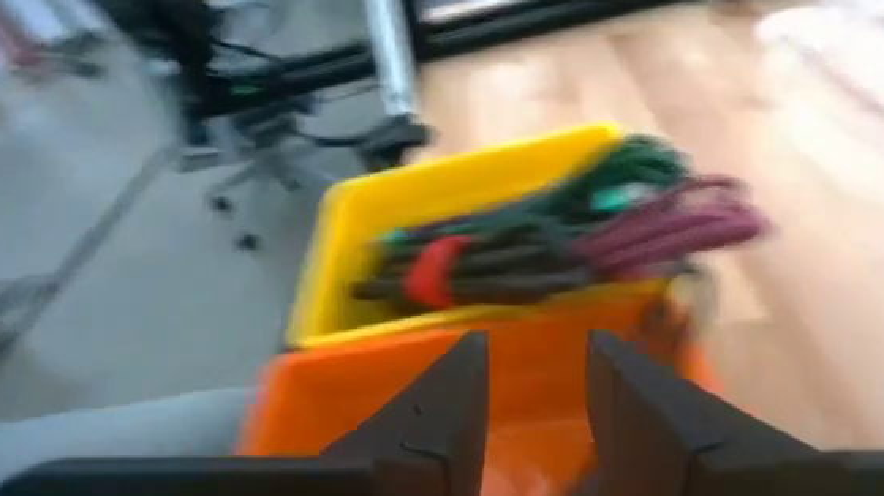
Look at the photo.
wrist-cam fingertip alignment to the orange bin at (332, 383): 7.2 centimeters left, 5.7 centimeters down
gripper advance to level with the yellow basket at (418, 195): 17.2 centimeters
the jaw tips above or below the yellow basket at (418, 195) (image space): below
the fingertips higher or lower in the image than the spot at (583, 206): lower
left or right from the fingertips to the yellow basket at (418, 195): left
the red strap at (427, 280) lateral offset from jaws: 3.5 centimeters left
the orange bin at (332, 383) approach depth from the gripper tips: 7.3 centimeters
